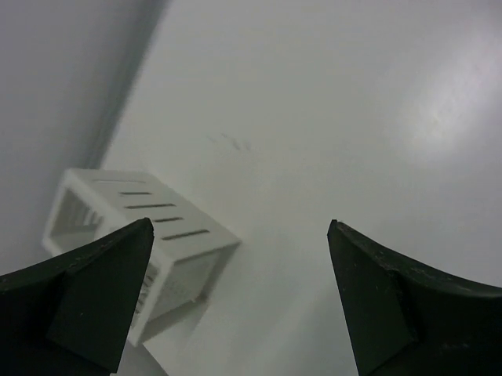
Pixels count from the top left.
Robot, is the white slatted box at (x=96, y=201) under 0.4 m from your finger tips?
yes
